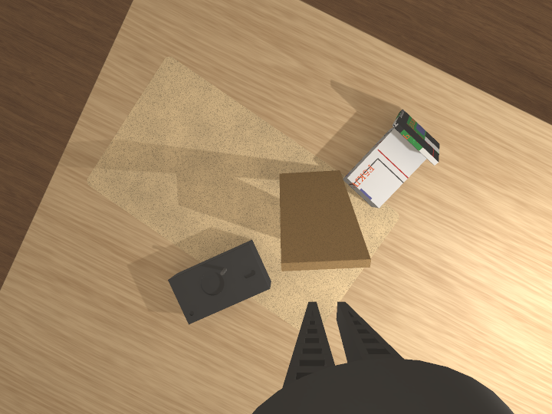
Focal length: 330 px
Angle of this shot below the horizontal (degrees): 87 deg
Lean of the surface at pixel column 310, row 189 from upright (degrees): 32 deg
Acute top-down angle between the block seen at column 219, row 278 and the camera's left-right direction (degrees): 24 deg
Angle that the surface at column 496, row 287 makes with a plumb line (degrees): 90 deg
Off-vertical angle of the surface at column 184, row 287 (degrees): 90 deg
